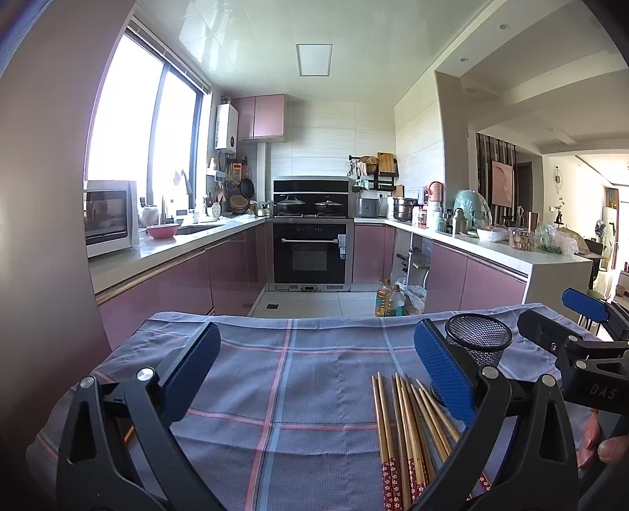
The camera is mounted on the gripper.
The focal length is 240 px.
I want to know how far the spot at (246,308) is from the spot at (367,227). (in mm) I get 1449 millimeters.
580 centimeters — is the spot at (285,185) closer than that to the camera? yep
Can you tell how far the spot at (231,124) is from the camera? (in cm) Maybe 229.9 centimeters.
